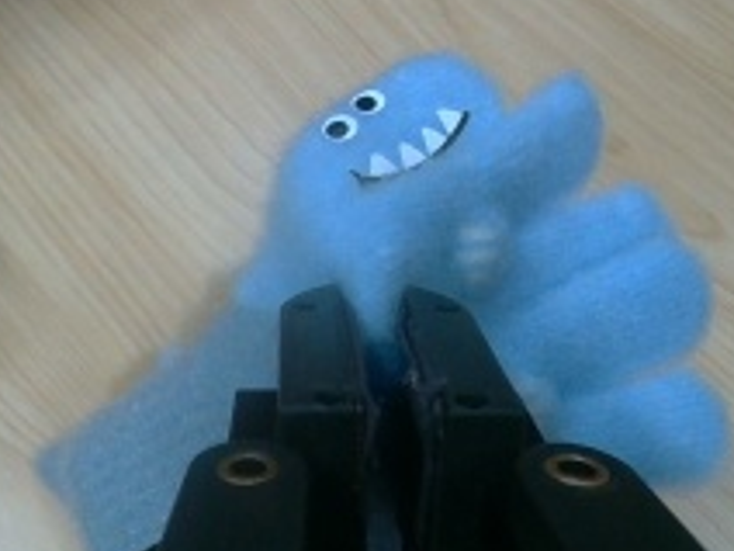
point (694, 178) z distance from camera: 26.4 centimeters
the blue glove @ (496, 251) z distance from camera: 12.6 centimeters
point (347, 175) z distance from camera: 11.3 centimeters
